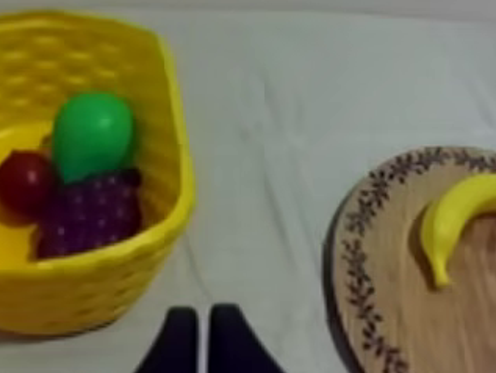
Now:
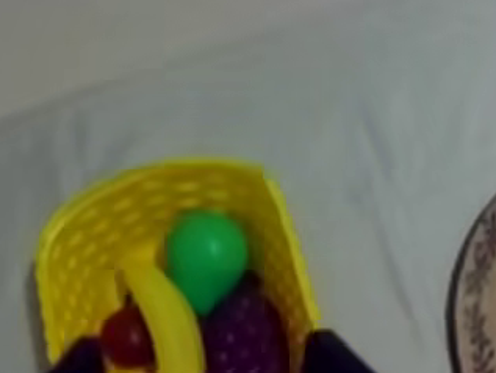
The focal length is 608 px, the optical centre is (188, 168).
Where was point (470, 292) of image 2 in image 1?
[351, 229]
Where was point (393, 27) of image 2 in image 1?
[307, 26]
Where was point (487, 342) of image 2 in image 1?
[366, 278]
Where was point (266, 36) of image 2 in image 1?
[188, 8]
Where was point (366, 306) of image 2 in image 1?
[236, 224]
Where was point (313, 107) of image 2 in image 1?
[217, 63]
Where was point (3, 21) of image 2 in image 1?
out of view
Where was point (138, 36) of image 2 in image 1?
out of view
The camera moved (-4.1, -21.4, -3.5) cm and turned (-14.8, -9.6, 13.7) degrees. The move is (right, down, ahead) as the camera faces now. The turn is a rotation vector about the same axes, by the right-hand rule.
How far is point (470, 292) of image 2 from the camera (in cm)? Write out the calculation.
Match in image 1: (351, 229)
Lens distortion: too large to triangulate
Estimated depth ≈ 46.8 cm
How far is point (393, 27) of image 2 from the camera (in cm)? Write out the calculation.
Match in image 1: (307, 26)
Lens distortion: too large to triangulate
Estimated depth ≈ 61.3 cm
